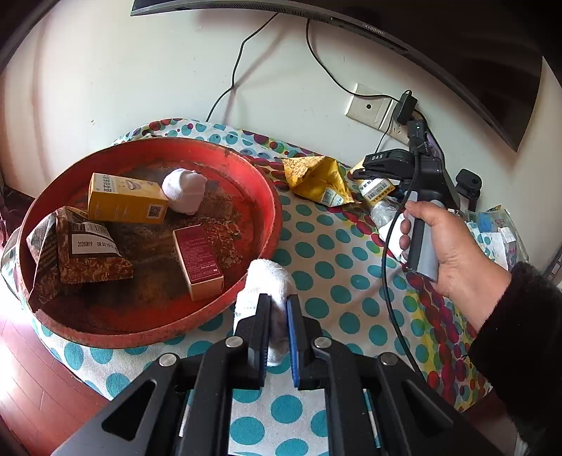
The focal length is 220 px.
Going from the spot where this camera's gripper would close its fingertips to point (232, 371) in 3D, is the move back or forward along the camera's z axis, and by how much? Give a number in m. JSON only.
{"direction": "back", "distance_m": 0.070}

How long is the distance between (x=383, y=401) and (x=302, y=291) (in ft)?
0.534

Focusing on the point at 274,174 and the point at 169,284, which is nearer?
the point at 169,284

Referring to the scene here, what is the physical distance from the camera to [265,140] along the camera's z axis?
1.303 ft

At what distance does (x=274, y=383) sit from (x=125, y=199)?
0.678ft

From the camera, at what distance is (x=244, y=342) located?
2.82 inches

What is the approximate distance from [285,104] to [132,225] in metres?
0.391

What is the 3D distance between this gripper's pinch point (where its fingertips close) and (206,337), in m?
0.073

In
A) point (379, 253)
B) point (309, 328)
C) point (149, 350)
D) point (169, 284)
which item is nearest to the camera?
point (309, 328)

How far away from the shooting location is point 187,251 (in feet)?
0.557

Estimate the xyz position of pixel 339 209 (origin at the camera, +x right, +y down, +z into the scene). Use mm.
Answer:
(98, -53, 331)

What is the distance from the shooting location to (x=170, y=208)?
0.237m

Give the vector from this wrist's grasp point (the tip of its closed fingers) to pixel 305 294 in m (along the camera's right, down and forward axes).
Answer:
(0.028, 0.017, 0.077)

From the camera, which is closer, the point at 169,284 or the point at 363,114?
the point at 169,284

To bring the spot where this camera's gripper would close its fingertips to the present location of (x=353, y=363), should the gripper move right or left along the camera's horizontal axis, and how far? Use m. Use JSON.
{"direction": "right", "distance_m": 0.025}

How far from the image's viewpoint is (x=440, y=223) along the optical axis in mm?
170

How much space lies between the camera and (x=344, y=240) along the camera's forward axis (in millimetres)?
282

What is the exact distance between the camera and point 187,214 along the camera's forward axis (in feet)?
0.783

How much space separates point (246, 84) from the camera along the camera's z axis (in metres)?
0.376

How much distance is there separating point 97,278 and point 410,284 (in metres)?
0.352

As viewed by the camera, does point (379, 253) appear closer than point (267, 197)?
No

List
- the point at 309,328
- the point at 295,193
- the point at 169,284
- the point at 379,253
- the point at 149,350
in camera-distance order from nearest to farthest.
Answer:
the point at 309,328 < the point at 149,350 < the point at 169,284 < the point at 379,253 < the point at 295,193

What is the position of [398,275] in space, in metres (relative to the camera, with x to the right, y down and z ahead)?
(0.166, 0.046, 0.260)

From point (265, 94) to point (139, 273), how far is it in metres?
0.428

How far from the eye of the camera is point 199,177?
21.9 cm

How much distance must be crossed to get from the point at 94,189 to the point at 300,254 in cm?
22.6

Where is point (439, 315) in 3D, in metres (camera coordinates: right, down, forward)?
(0.227, 0.103, 0.226)
